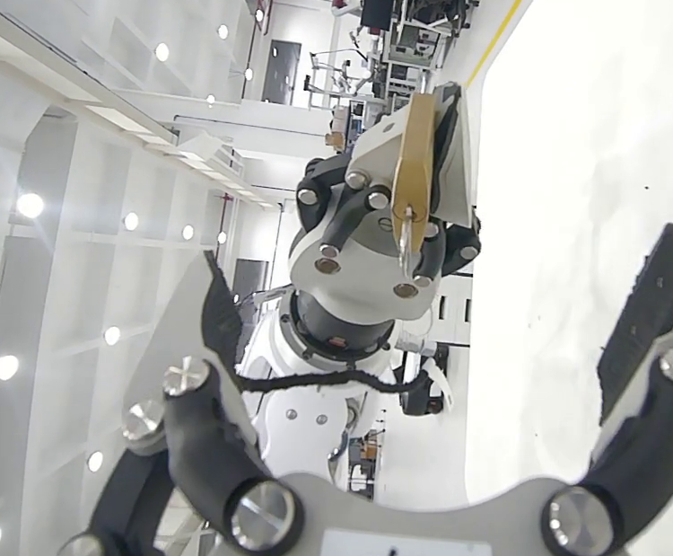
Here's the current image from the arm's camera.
Which one is closer up, the spot at (451, 30) or the spot at (578, 236)?
The spot at (578, 236)
What's the camera's distance to the spot at (350, 101)?
5.90 m
What distance separates the spot at (520, 55) from the camera?
0.42 m
Which is the far one, the spot at (543, 259) or the spot at (371, 66)?
The spot at (371, 66)
What's the z-distance of the spot at (4, 441) from the camera?
3.82 m
dist the spot at (451, 30) to the spot at (543, 259)?
4.70 m
